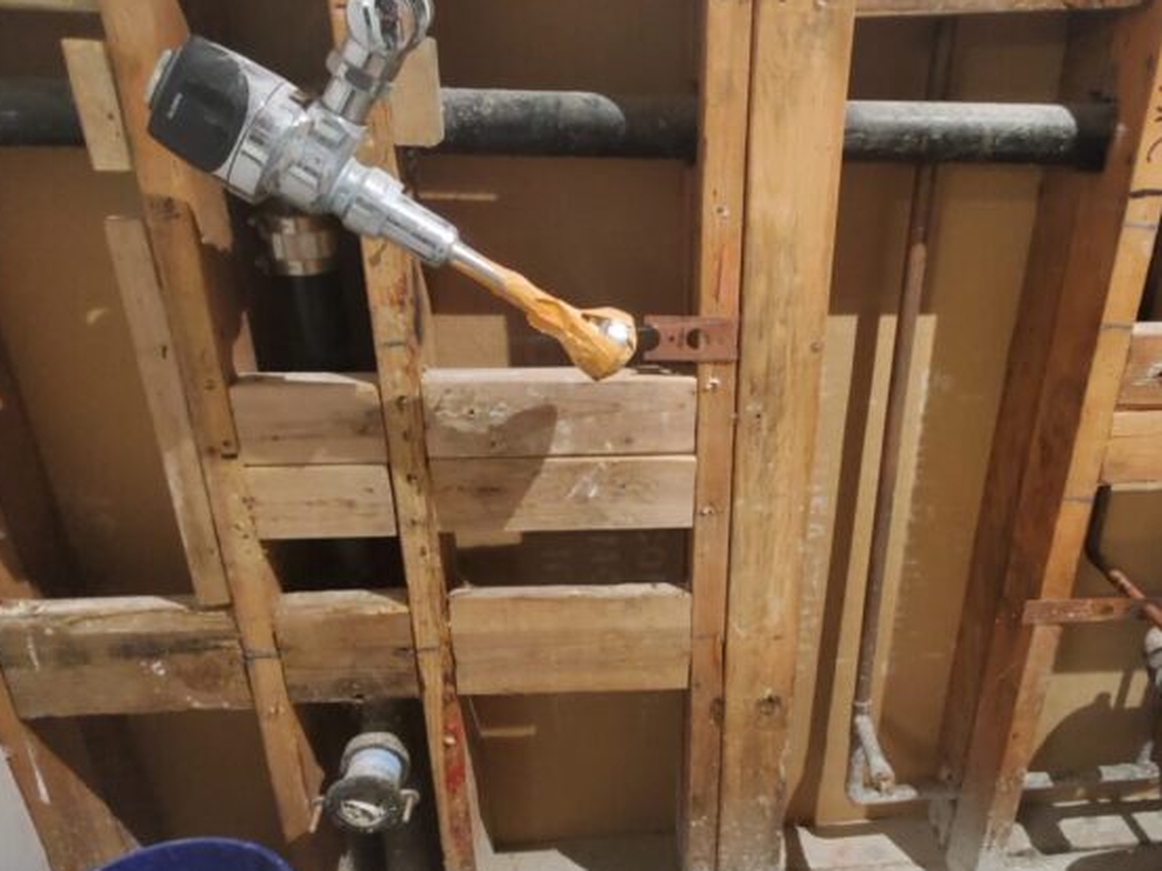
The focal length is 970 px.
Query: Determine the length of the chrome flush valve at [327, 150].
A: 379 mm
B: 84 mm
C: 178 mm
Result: A
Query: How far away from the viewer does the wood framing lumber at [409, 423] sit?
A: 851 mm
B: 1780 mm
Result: A
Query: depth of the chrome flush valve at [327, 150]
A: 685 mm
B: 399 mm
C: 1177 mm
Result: A
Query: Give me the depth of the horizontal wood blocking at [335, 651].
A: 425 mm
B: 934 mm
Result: B
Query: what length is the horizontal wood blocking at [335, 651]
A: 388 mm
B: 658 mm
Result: B
